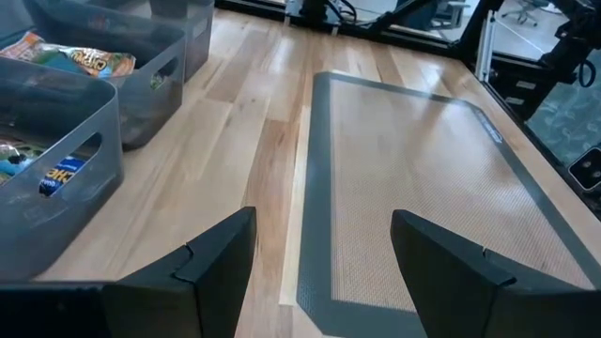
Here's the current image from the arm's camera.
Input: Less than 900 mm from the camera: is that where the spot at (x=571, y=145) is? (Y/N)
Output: N
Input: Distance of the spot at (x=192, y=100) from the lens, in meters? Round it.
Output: about 0.38 m
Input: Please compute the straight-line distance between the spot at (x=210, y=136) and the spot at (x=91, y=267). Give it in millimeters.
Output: about 170 mm
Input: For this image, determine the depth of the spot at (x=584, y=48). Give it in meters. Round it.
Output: about 0.68 m
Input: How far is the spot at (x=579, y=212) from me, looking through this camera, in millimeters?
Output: about 349 mm
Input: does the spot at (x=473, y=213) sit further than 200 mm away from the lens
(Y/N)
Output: Y
